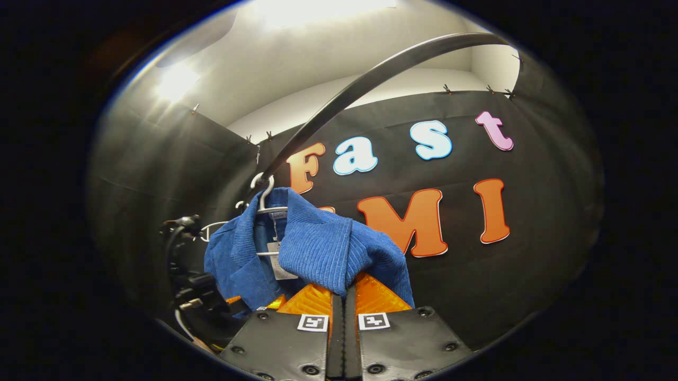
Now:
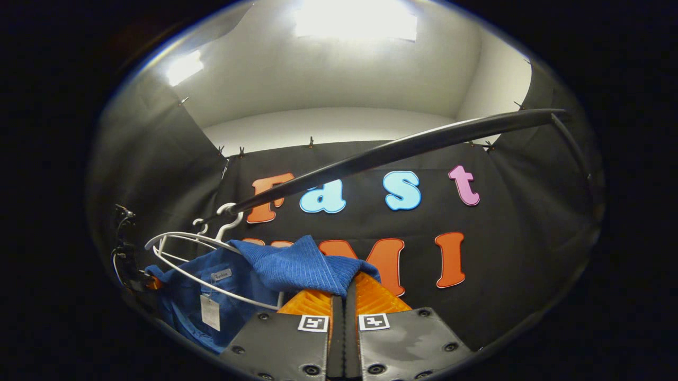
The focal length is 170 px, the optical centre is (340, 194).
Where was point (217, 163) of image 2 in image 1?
[249, 151]
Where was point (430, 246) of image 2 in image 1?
[470, 195]
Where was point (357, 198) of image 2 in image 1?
[388, 153]
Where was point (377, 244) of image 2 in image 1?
[414, 197]
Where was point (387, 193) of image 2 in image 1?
[417, 144]
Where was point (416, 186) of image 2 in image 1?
[445, 134]
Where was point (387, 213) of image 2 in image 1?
[420, 164]
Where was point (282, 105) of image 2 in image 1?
[295, 85]
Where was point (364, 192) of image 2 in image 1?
[393, 146]
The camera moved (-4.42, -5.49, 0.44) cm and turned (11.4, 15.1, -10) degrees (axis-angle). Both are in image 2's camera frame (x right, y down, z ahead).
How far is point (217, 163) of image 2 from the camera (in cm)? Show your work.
Same point in image 1: (249, 151)
Lens distortion: too large to triangulate
Estimated depth ≈ 99.1 cm
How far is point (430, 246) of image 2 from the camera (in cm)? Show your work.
Same point in image 1: (470, 195)
Lens distortion: too large to triangulate
Estimated depth ≈ 62.5 cm
